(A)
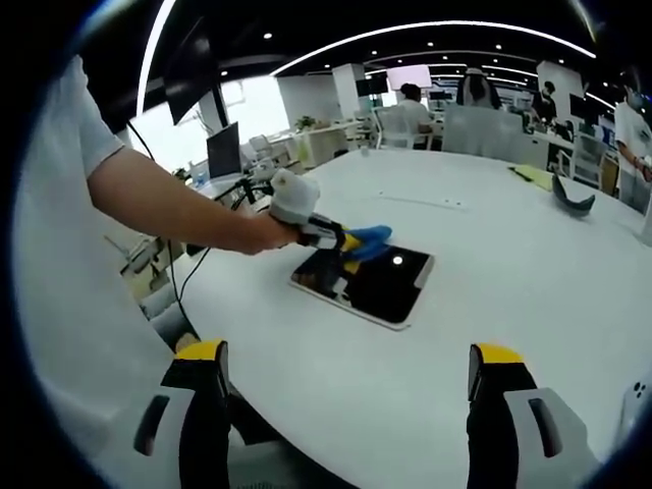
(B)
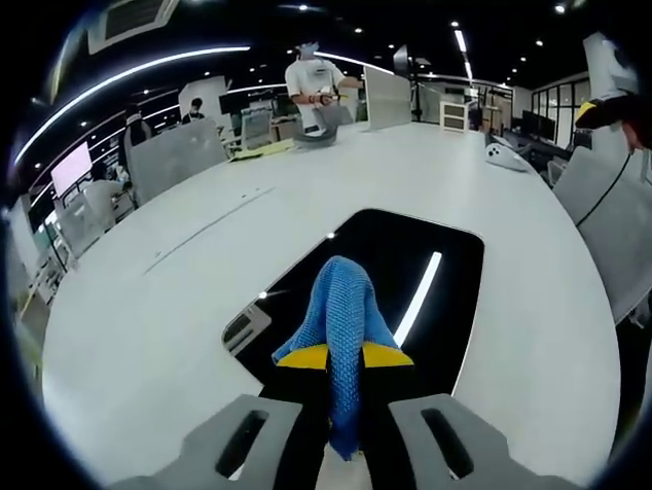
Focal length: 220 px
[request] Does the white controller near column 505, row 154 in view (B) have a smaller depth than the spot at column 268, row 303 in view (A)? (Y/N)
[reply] N
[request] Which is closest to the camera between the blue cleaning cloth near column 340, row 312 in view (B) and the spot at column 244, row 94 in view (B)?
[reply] blue cleaning cloth near column 340, row 312 in view (B)
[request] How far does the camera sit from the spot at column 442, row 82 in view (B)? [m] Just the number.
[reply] 4.3
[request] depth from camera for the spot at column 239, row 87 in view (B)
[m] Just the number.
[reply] 4.6
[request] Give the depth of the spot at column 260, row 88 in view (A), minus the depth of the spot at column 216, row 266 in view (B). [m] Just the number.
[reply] 3.7
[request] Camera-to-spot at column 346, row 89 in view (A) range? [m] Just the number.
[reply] 4.9
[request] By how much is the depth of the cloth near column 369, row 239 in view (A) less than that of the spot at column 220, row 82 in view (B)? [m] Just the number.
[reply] 3.9
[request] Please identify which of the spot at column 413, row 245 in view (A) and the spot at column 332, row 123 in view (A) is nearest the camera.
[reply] spot at column 413, row 245 in view (A)
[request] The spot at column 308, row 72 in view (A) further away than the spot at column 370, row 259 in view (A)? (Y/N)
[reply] Y
